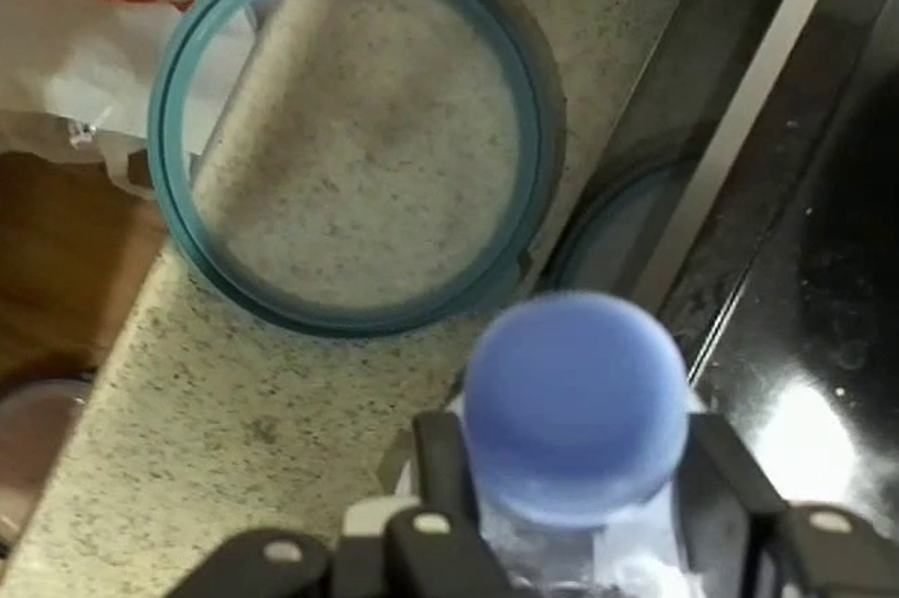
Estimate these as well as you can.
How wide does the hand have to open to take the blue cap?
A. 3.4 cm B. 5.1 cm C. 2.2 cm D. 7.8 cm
A.

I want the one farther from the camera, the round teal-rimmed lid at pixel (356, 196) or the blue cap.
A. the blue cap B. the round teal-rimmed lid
B.

